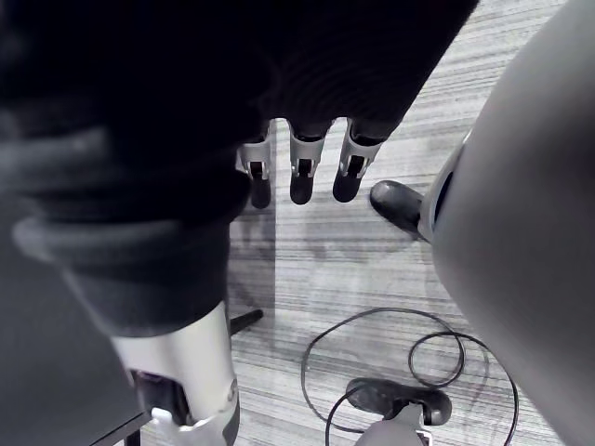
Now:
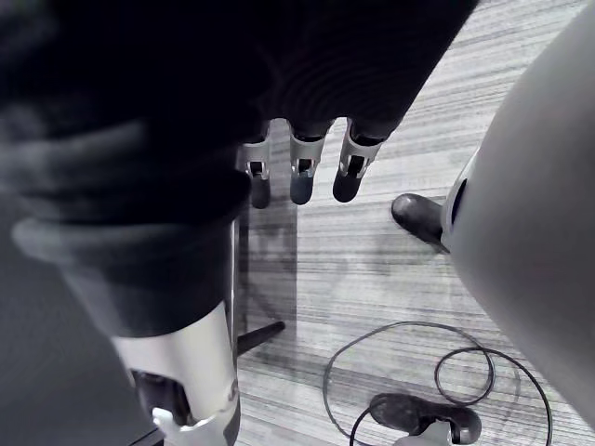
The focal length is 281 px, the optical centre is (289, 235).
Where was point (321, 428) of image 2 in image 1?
[298, 414]
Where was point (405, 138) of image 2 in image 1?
hidden
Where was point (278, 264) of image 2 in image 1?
[256, 251]
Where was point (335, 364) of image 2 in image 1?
[312, 351]
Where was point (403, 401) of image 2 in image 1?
[378, 386]
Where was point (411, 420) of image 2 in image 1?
[385, 403]
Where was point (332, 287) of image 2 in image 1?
[310, 274]
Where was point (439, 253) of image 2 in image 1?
[415, 240]
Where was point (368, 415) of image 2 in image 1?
[345, 400]
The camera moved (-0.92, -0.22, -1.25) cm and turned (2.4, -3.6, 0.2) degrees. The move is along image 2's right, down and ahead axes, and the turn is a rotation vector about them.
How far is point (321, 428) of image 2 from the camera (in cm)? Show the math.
Match in image 1: (298, 414)
Lens distortion: small
Without the rotation = (298, 414) rotated by (-2.4, 3.6, -0.2) degrees = (317, 432)
Shift in x = 317 - 321 = -4 px, too small to triangulate
Estimated depth ≈ 63.7 cm
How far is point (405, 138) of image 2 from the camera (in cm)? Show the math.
Match in image 1: hidden, so can't triangulate
Estimated depth ≈ 53.9 cm
